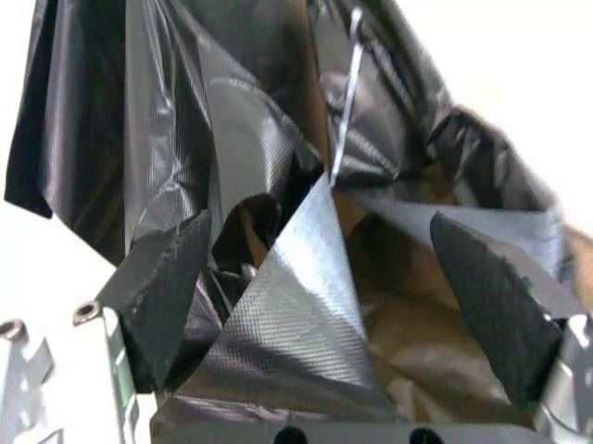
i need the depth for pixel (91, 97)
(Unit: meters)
Around 0.22m.
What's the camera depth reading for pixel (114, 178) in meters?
Around 0.25m.
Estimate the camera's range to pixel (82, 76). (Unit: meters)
Around 0.21m.
